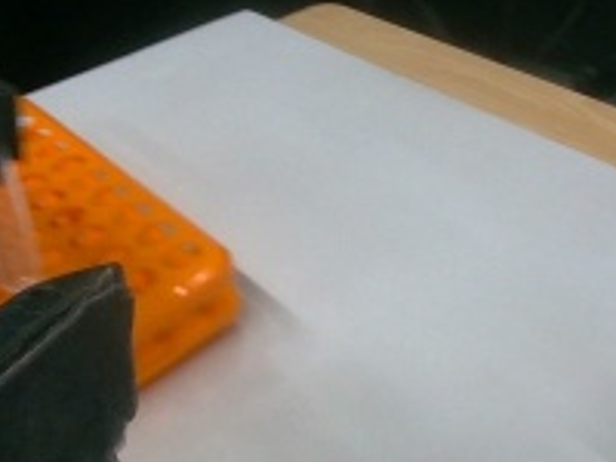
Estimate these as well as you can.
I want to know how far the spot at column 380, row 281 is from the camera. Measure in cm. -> Somewhere near 34.9 cm.
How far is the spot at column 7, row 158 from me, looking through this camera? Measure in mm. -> The depth is 213 mm.
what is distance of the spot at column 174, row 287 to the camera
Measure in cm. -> Somewhere near 29.3 cm.
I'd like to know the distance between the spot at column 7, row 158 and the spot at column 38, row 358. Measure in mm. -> roughly 161 mm
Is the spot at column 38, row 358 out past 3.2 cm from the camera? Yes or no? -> Yes.
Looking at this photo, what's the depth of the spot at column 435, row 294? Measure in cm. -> Maybe 33.5 cm.
